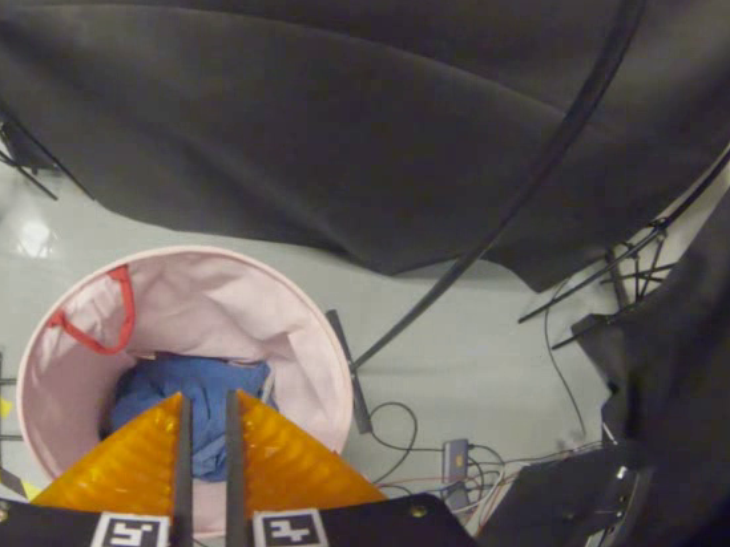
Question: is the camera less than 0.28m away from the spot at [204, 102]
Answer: Nope

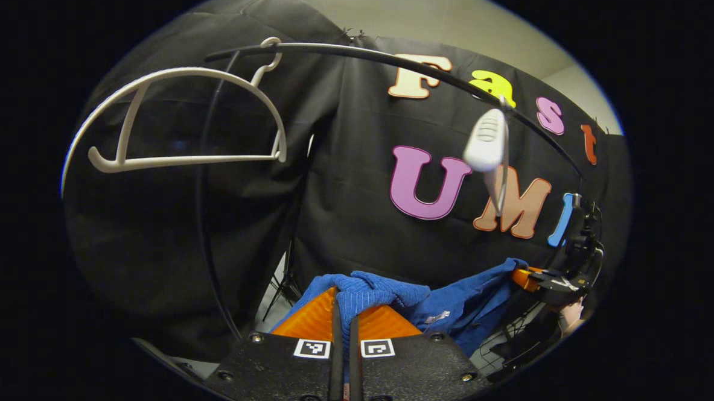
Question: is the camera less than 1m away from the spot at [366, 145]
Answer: Yep

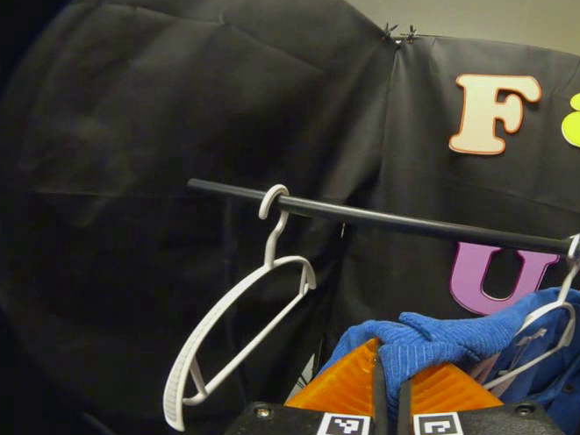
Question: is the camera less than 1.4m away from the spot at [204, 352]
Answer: Yep

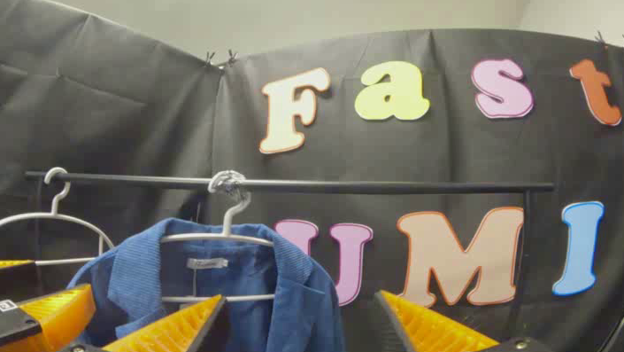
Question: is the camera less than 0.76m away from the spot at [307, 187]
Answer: Yep

